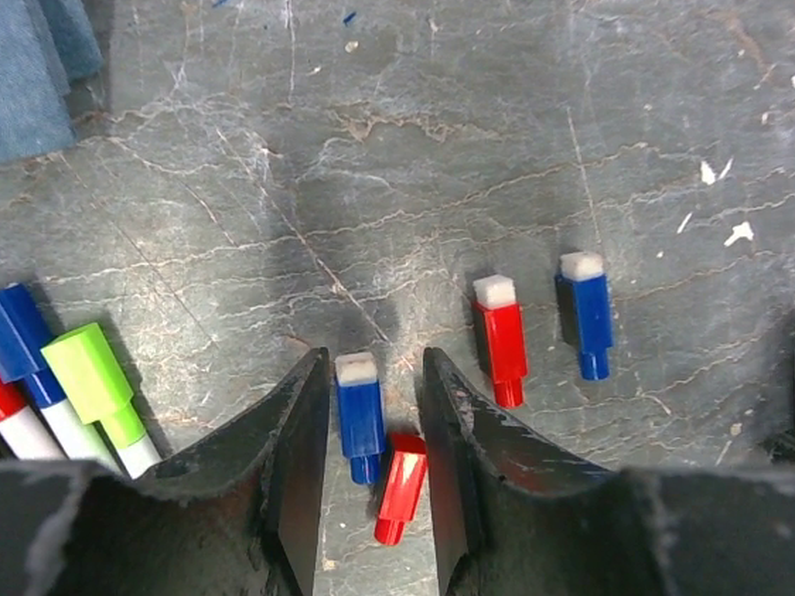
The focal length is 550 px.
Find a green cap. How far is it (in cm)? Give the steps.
Pixel: (84, 364)
Edge pixels: (67, 333), (127, 445)
Size in pixels = √((127 − 67)² + (445 − 333)²) = 127 px
Physical size ≈ 3.6 cm
Depth = focal length × physical size / size in pixels = 550 × 3.6 / 127 = 15.6 cm
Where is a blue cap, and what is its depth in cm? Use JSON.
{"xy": [4, 322], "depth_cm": 14.0}
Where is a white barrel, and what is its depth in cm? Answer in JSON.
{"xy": [81, 442], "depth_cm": 15.3}
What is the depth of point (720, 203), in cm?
18.4
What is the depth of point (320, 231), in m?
0.162
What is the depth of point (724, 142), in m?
0.180
